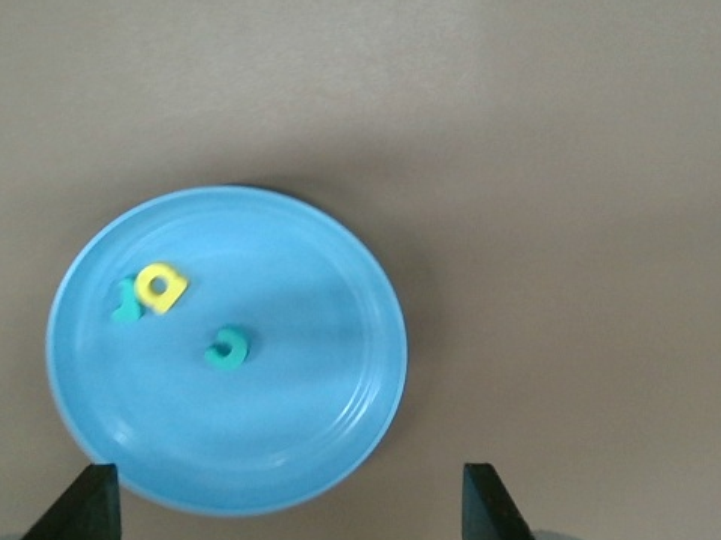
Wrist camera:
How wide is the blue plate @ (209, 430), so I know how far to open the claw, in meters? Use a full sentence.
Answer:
The physical width of the blue plate @ (209, 430) comes out to 0.198 m.
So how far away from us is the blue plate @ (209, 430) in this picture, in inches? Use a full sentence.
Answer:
The blue plate @ (209, 430) sits 14.1 in from the camera.
